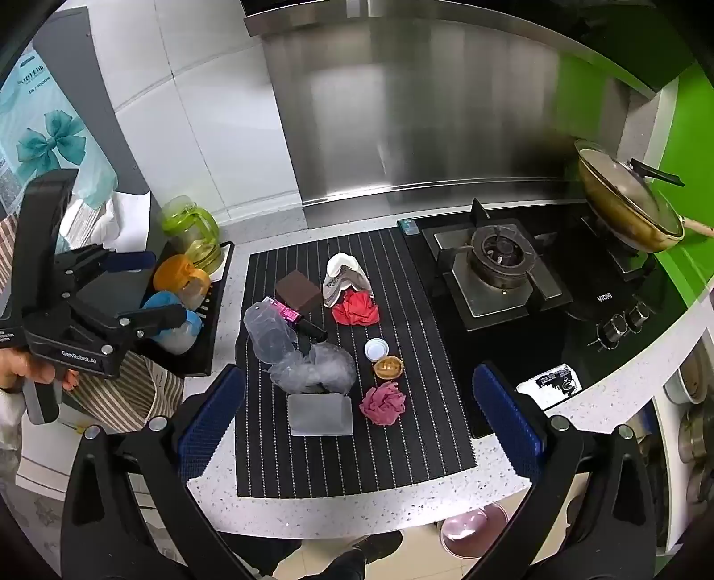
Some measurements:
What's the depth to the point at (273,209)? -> 51.4 cm
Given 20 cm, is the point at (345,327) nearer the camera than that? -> nope
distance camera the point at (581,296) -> 37.3 cm
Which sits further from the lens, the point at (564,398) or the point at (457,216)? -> the point at (457,216)
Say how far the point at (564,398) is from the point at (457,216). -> 40.0 cm
